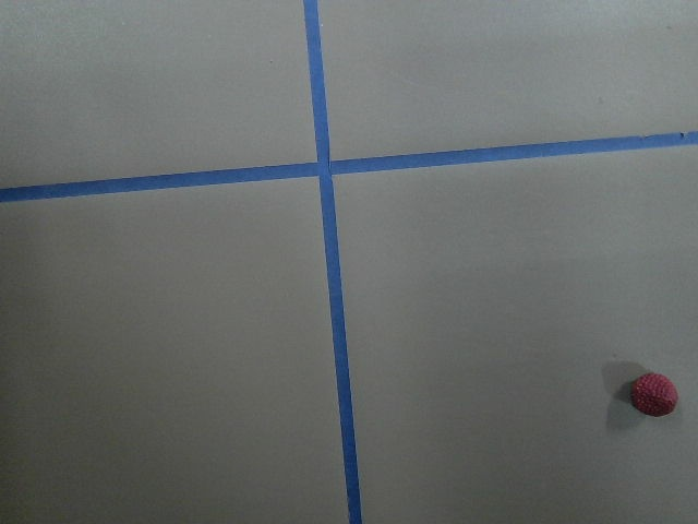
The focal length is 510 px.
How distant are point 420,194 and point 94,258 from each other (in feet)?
0.79

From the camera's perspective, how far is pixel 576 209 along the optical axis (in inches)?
14.65

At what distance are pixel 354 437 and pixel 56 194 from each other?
0.28 meters

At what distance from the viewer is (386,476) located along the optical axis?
0.38m

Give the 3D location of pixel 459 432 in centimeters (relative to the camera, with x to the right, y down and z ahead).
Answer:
(8.3, 12.6, 38.2)

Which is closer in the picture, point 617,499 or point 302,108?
point 302,108

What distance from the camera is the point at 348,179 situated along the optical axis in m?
0.37

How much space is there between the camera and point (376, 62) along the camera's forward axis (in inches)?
14.25

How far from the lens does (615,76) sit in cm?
36.6

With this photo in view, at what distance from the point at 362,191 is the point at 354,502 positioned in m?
0.23

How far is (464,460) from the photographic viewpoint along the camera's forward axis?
0.38 m

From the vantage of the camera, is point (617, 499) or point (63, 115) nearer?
point (63, 115)

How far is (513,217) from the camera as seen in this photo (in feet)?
1.22

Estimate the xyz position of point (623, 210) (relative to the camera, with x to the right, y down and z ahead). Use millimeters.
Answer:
(201, -40, 373)

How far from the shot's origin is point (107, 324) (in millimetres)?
372

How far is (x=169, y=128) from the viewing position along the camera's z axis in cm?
36.3

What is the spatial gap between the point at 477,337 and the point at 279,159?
195mm

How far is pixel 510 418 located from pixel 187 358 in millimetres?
246

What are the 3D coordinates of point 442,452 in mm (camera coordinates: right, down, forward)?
(70, 142, 383)

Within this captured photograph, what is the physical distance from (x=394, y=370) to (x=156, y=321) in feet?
0.59
